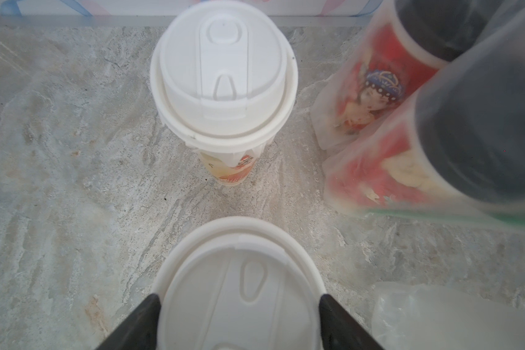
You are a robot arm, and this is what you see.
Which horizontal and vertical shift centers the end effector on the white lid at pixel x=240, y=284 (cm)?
Left by 0.1 cm, up by 1.1 cm.

